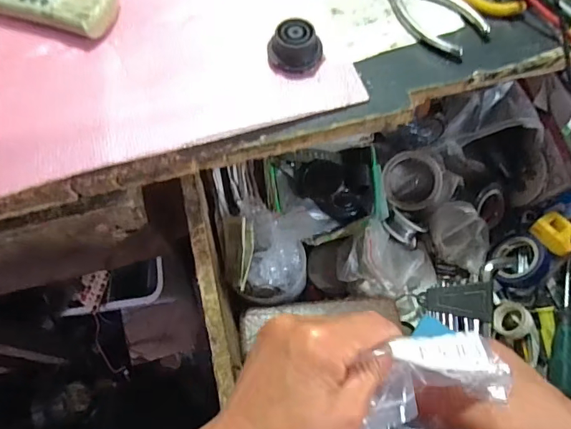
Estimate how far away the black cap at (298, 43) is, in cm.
32.7
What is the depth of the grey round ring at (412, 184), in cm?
46.0
